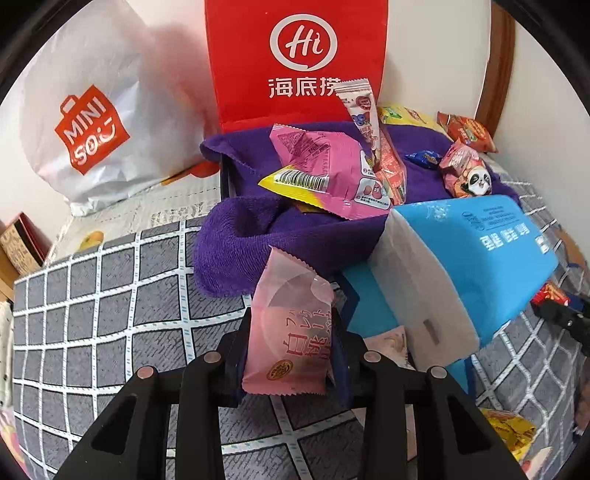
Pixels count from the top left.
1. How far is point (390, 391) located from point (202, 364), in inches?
Around 3 inches.
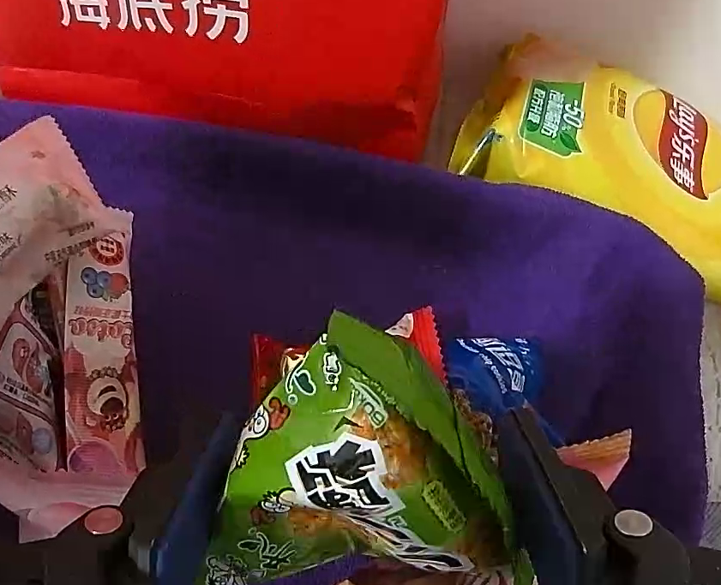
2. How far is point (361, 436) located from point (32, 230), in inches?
Around 4 inches.
